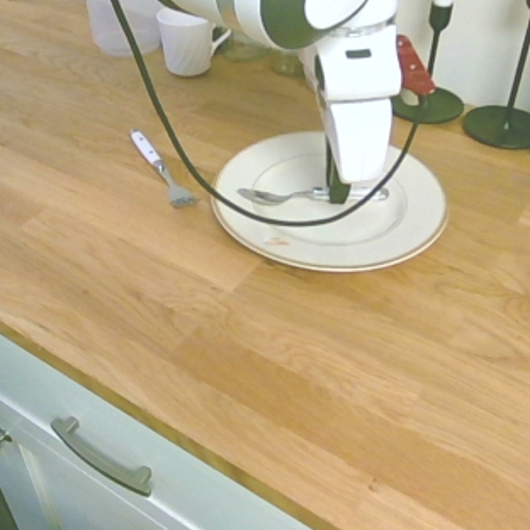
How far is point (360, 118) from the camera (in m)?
0.549
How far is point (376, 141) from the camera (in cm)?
55.8
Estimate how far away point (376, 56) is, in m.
0.547
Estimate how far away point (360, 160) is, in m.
0.567
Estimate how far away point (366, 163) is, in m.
0.570
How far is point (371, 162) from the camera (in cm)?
57.0
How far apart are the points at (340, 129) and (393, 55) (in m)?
0.075
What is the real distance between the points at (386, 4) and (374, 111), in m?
0.088
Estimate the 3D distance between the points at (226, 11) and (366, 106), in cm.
14.2
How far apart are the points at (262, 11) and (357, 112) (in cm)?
13.2
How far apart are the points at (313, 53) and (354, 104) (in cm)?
5.7
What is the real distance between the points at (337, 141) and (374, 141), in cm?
3.1
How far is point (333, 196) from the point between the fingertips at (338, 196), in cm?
1.6
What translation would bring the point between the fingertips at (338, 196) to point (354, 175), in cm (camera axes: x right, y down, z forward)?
-0.6, -1.1, -14.6
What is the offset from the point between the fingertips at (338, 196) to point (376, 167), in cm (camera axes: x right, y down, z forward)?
1.2, -1.8, -15.0
